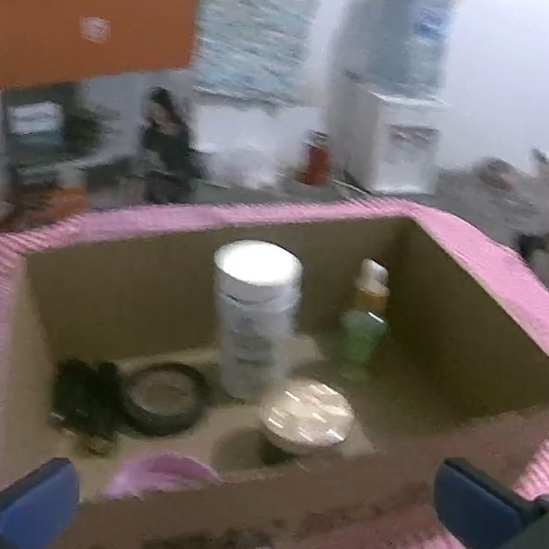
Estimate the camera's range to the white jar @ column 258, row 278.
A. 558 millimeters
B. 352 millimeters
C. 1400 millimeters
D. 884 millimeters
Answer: B
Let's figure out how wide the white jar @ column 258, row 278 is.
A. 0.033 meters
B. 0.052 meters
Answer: B
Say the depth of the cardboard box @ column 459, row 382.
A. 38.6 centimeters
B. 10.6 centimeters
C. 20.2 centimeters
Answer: A
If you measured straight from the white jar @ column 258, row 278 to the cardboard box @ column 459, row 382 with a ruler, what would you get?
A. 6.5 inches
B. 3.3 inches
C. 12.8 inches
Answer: A
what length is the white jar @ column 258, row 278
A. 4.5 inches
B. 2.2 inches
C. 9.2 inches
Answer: A
